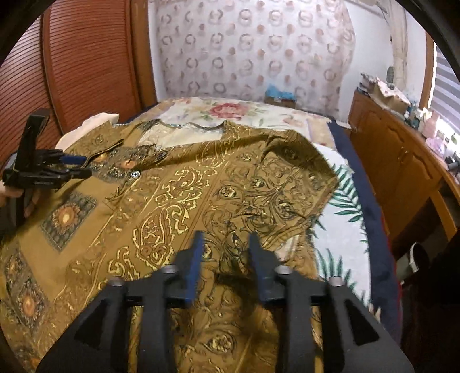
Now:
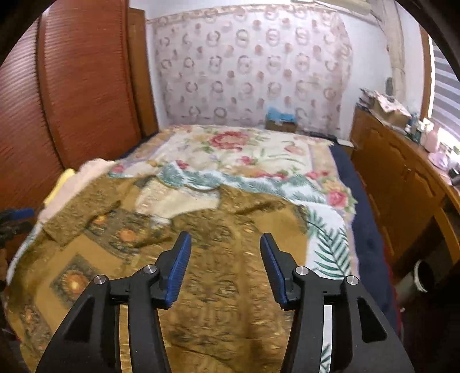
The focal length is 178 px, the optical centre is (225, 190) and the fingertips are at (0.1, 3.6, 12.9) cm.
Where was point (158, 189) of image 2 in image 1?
[161, 130]
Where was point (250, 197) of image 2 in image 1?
[253, 131]
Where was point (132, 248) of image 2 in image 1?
[132, 172]
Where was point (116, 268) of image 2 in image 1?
[112, 192]
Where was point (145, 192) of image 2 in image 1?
[148, 133]
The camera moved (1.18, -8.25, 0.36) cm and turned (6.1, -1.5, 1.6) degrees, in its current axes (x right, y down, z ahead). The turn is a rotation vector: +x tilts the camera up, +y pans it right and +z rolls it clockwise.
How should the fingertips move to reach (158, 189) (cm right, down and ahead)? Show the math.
Same point in image 1: (161, 130)
Lens distortion: too large to triangulate
Depth ≈ 34.1 cm
Right of the camera ≈ -13.6 cm
Down from the camera ≈ -0.1 cm
From the fingertips = (right, down, depth) − fingertips = (-13.6, -0.1, 34.1) − (0.1, 3.6, 12.9) = (-13.7, -3.7, 21.2) cm
Between the fingers? no
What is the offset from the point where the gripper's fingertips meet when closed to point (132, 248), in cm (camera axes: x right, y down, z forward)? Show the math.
Same point in image 1: (132, 172)
Lens distortion: too large to triangulate
Depth ≈ 22.5 cm
Right of the camera ≈ -13.7 cm
Down from the camera ≈ 8.6 cm
From the fingertips = (right, down, depth) − fingertips = (-13.7, 8.6, 22.5) − (0.1, 3.6, 12.9) = (-13.8, 5.0, 9.6) cm
Between the fingers? no
